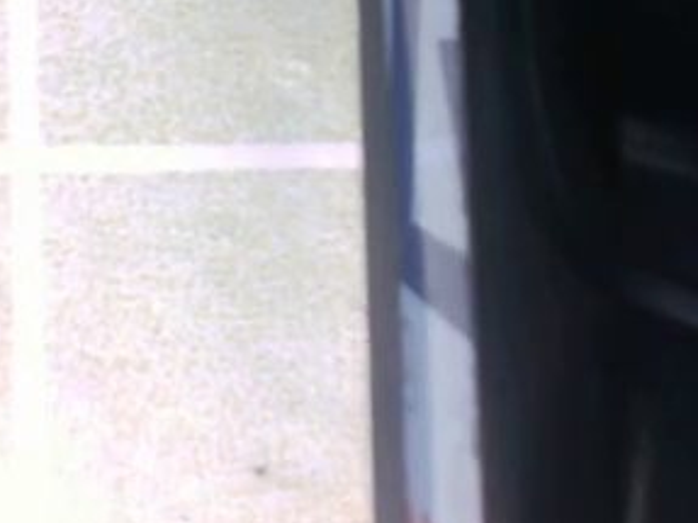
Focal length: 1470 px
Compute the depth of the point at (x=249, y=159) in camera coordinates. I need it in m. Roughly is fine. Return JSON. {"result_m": 0.15}
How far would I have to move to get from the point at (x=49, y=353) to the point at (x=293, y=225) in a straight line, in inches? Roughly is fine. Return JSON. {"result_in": 1}
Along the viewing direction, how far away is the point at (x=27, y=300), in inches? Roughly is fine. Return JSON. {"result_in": 6}
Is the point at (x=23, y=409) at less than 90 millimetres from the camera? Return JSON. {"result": false}
